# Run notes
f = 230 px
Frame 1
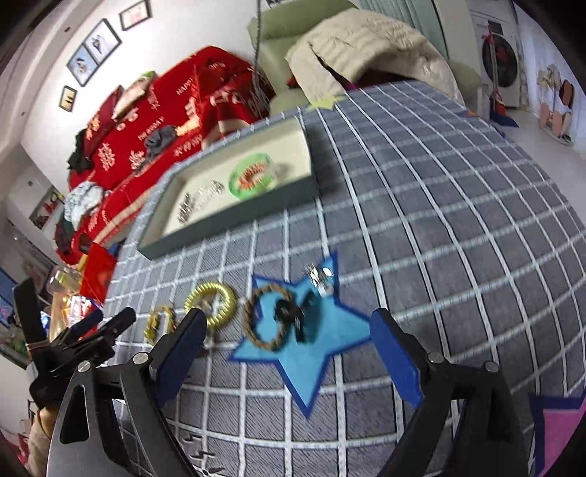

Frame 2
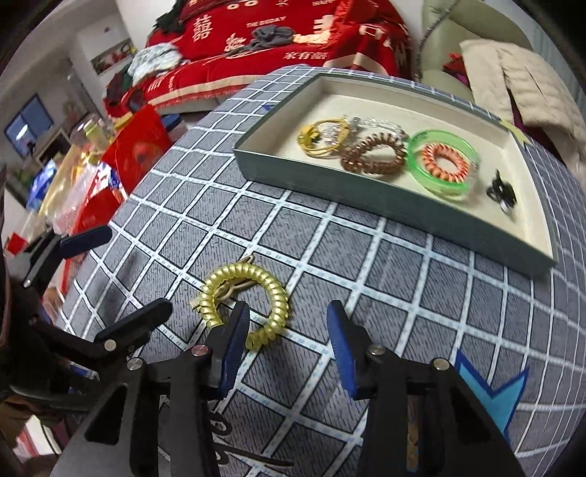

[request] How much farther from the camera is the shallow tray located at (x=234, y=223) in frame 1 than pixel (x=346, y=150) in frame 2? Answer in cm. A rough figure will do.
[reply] 8 centimeters
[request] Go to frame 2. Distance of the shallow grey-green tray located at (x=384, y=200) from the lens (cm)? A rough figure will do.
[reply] 14 centimeters
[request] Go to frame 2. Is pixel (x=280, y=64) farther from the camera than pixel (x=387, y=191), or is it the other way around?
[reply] pixel (x=280, y=64)
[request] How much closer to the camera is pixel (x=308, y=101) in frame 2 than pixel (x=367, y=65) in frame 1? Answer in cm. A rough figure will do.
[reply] 21 centimeters
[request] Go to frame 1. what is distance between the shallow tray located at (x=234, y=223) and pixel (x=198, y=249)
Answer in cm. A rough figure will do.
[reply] 6 centimeters
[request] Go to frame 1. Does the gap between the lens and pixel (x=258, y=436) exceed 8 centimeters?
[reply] yes
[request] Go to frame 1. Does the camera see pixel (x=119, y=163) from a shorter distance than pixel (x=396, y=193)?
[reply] no
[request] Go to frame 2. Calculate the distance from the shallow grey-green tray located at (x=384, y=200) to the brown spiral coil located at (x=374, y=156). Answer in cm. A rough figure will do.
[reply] 7 centimeters
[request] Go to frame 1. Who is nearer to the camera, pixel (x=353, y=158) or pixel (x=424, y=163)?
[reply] pixel (x=424, y=163)
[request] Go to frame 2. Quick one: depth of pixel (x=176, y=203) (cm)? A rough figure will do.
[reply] 20 centimeters
